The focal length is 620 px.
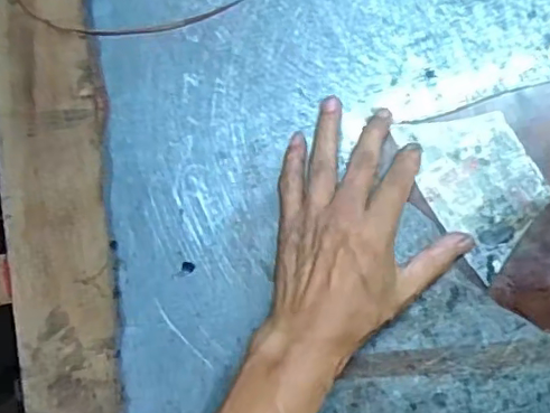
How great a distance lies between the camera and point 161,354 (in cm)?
45.3

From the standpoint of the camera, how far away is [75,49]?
1.587 ft

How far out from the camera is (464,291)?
0.418m

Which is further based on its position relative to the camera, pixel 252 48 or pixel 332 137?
pixel 252 48

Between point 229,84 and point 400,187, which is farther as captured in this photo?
point 229,84

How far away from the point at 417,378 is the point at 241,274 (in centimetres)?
14.1

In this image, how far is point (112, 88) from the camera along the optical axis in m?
0.467

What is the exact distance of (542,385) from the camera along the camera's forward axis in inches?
15.88

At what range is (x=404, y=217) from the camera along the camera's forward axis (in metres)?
0.430

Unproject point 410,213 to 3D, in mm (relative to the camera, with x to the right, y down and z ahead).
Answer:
(94, 5, 428)

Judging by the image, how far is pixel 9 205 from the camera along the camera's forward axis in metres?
0.488

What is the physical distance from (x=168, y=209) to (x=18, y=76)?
0.524ft

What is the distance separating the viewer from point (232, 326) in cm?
44.5

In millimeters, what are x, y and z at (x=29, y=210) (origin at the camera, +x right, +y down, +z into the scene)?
(-187, 3, 482)

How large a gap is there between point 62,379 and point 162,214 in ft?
0.479

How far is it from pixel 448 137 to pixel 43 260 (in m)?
0.312

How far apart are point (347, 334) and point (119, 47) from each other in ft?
0.880

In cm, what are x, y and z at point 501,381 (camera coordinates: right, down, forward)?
(15.1, 11.6, 40.9)

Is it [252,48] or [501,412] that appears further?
[252,48]

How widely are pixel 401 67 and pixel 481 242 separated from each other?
0.133 metres

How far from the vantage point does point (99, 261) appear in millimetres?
472
